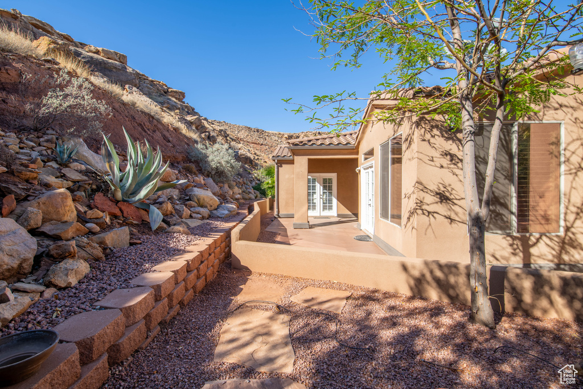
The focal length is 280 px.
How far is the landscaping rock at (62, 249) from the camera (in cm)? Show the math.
Edge pixels: (48, 253), (76, 247)
True size ≈ 30.1 cm
Size in pixels = sqrt((76 - 48)^2 + (253 - 247)^2) = 29 px
Distance from the camera = focal length * true size / size in pixels = 280 * 30.1 / 29 = 290.6 cm
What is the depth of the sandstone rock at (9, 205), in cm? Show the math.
Edge pixels: (6, 195), (6, 216)
True size ≈ 23.8 cm
Size in pixels = 216 - 195 = 21 px
Distance from the camera = focal length * true size / size in pixels = 280 * 23.8 / 21 = 317.3 cm
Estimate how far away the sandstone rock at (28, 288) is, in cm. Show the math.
Edge pixels: (11, 285), (45, 289)
True size ≈ 29.5 cm
Size in pixels = sqrt((45 - 11)^2 + (289 - 285)^2) = 34 px
Distance from the camera = focal length * true size / size in pixels = 280 * 29.5 / 34 = 242.9 cm
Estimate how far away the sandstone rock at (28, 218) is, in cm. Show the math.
Edge pixels: (39, 209), (26, 229)
True size ≈ 27.5 cm
Size in pixels = sqrt((39 - 26)^2 + (229 - 209)^2) = 24 px
Distance from the camera = focal length * true size / size in pixels = 280 * 27.5 / 24 = 320.8 cm
